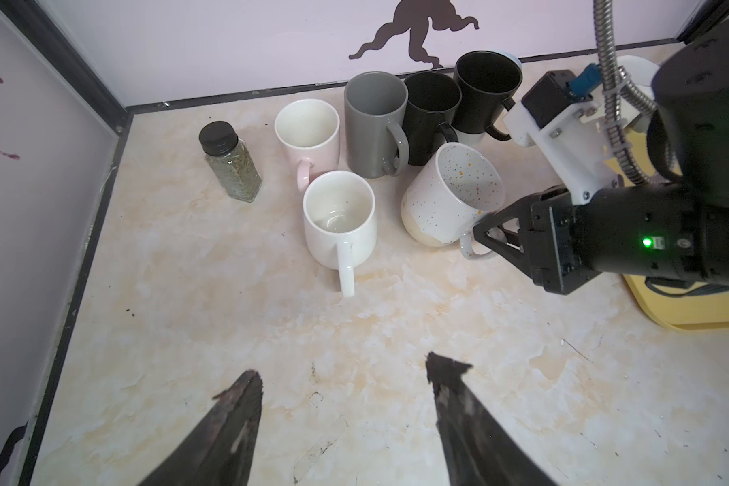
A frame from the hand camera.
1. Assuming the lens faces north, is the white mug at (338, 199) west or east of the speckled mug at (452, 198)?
west
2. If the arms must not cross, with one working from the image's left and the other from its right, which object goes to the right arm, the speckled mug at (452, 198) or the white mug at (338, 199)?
the speckled mug
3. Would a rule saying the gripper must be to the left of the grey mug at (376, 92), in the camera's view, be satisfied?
yes
